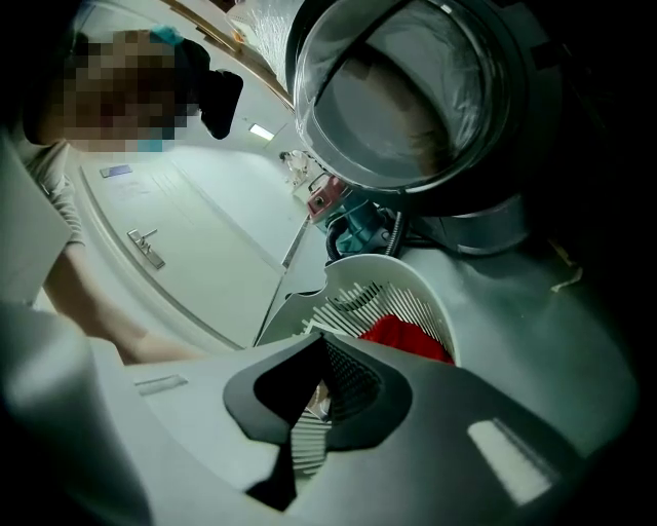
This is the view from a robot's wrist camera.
Operator: What's the depth to the spot at pixel (271, 194)? [centimeters]
Robot: roughly 258.6 centimetres
Operator: What's the depth to the spot at pixel (241, 231)? [centimeters]
Robot: roughly 148.8 centimetres
Operator: What's the depth to the spot at pixel (372, 238)? [centimeters]
Robot: roughly 69.6 centimetres
Operator: What's the depth to the spot at pixel (323, 267)? [centimeters]
Robot: roughly 113.5 centimetres
Operator: What's the depth to the spot at pixel (442, 273)? [centimeters]
Robot: roughly 44.2 centimetres
Operator: What's the depth to the spot at pixel (189, 214)? [centimeters]
Robot: roughly 103.3 centimetres
